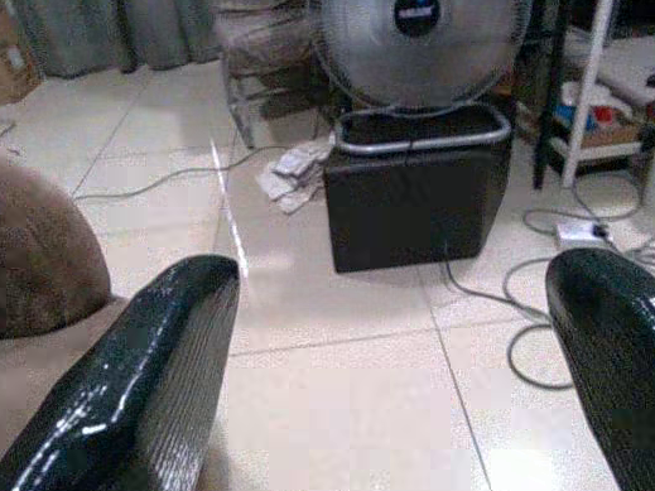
<question>What's the length of the vector from the standing fan at (x=414, y=11) to the spot at pixel (x=601, y=3)?
[1] 92.7 cm
[2] 51.7 cm</question>
<answer>2</answer>
<question>Guess how far the spot at pixel (x=513, y=292) is from the lens.
[1] 67.4 cm
[2] 114.8 cm</question>
<answer>2</answer>
<question>In this picture, how far from the camera is the standing fan at (x=414, y=11)?
[1] 43.4 cm
[2] 64.1 cm
[3] 29.4 cm
[4] 94.8 cm</question>
<answer>4</answer>
<question>What distance separates the spot at pixel (x=448, y=165) from the camera?
[1] 241.2 cm
[2] 107.6 cm
[3] 71.8 cm
[4] 161.1 cm</question>
<answer>2</answer>
<question>What distance separates the spot at pixel (x=481, y=313) from the camera?
[1] 111.4 cm
[2] 229.5 cm</question>
<answer>1</answer>
